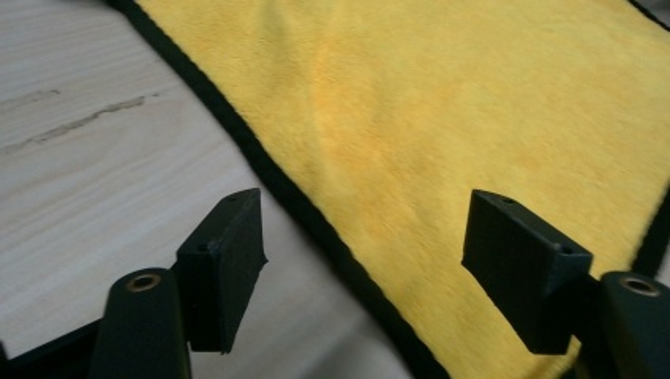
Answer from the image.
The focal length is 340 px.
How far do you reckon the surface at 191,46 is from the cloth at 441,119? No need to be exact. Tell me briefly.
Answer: roughly 6 inches
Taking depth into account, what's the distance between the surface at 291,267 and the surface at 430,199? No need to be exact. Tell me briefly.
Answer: Roughly 3 inches in a straight line.
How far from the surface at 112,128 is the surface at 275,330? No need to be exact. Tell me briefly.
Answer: ~5 inches
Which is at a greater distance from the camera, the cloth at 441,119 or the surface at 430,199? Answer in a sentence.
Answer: The cloth at 441,119 is the farther one.
